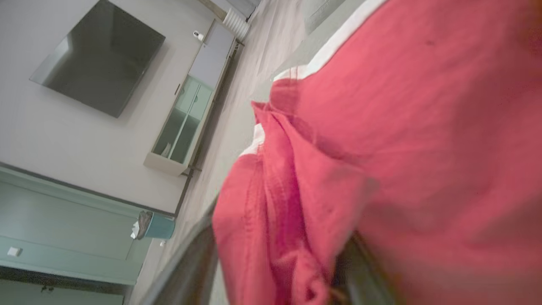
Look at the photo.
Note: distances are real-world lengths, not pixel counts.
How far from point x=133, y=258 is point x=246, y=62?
2.55 meters.
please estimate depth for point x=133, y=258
2.29 meters.
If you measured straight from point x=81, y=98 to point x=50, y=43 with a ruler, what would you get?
0.69 meters.
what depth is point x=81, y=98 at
1.85 meters.
